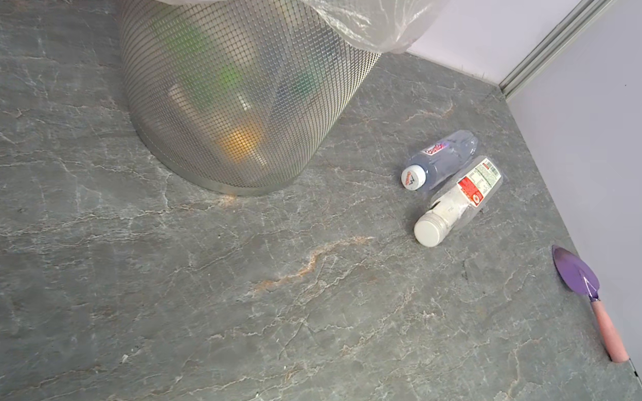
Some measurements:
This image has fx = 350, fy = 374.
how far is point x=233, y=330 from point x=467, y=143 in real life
0.458m
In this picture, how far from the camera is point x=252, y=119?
0.304m
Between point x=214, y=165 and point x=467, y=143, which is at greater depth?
point x=467, y=143
